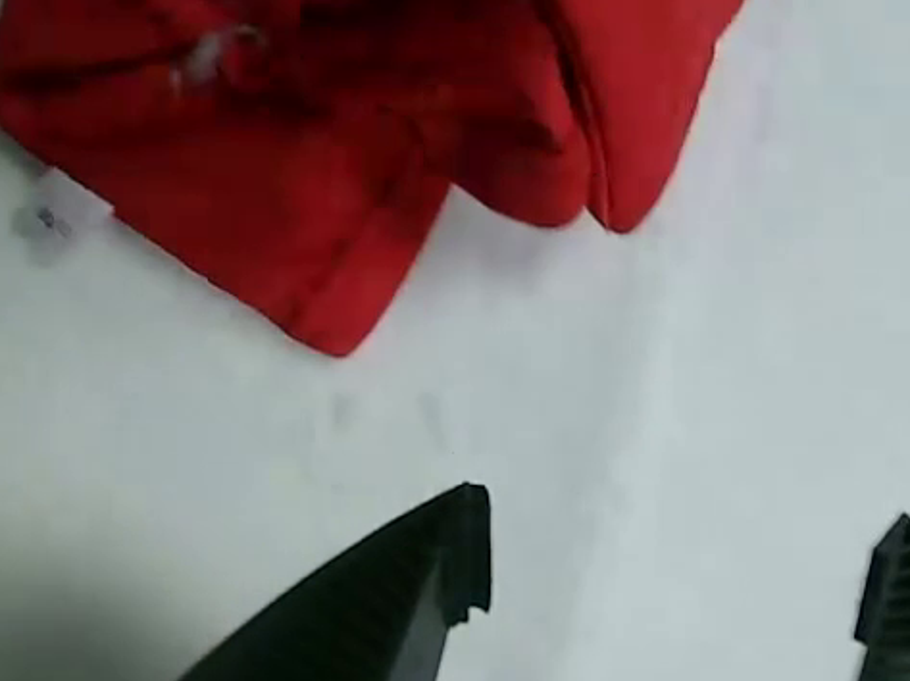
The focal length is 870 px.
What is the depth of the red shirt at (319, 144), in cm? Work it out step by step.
True span ~ 15.2 cm
Edges: (20, 144), (682, 144)
Apparent span = 682 - 20 = 662 px
Distance from the camera = focal length * true span / apparent span = 870 * 15.2 / 662 = 20.0 cm
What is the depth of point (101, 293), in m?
0.213
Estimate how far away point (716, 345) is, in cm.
23.7
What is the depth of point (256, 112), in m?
0.206
